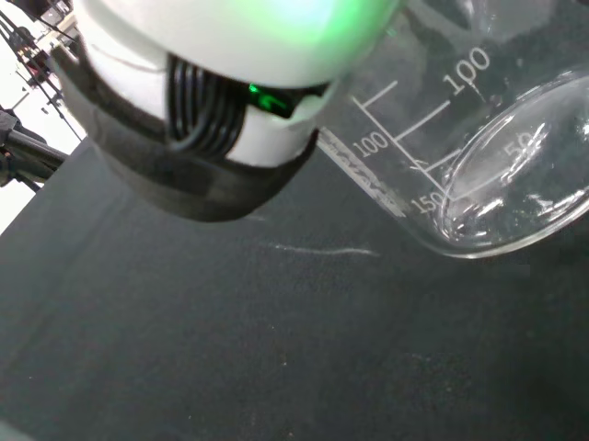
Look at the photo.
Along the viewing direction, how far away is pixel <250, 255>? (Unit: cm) about 26.1 cm
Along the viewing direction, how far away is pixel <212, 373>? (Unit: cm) about 21.6 cm
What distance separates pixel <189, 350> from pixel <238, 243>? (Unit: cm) about 6.1 cm
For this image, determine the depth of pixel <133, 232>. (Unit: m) about 0.375 m
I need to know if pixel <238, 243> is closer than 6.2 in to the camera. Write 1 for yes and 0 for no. 0
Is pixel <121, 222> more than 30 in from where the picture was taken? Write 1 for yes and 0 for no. 0
